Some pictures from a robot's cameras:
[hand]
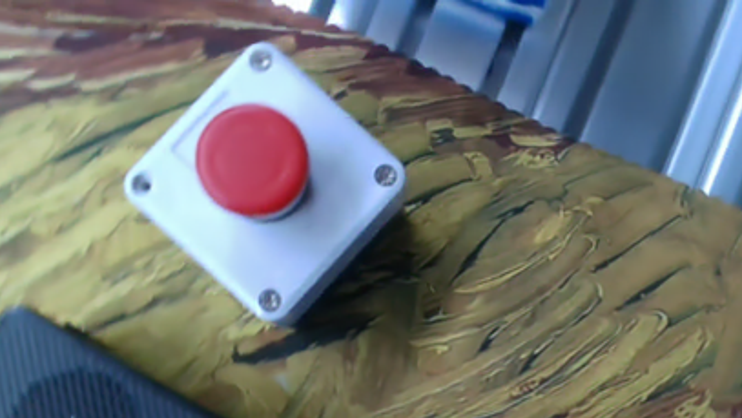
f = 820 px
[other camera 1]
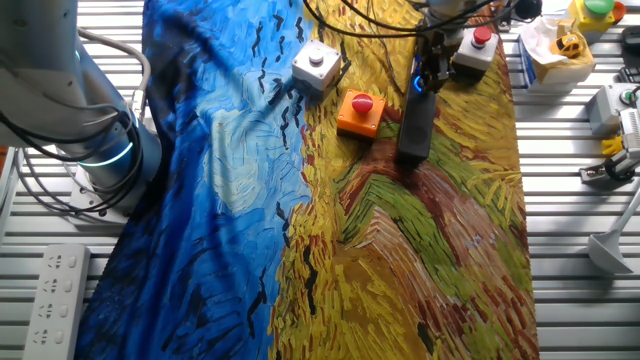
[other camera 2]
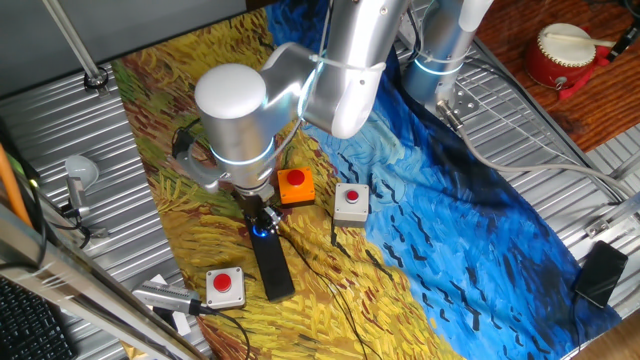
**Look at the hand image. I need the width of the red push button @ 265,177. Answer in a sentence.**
I'd put it at 1.3 inches.

